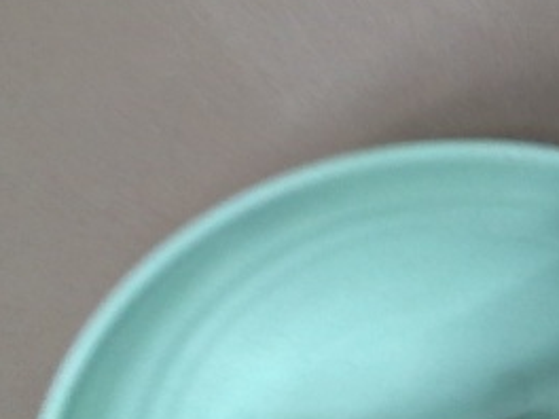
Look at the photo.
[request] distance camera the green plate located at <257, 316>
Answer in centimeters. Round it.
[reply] approx. 19 centimeters
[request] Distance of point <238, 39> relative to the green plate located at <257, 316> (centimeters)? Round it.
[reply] approx. 6 centimeters
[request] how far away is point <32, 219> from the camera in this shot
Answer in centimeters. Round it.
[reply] approx. 21 centimeters
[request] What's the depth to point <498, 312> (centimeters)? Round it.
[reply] approx. 17 centimeters
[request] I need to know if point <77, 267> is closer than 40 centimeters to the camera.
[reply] yes
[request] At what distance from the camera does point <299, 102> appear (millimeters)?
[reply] approx. 184 millimeters
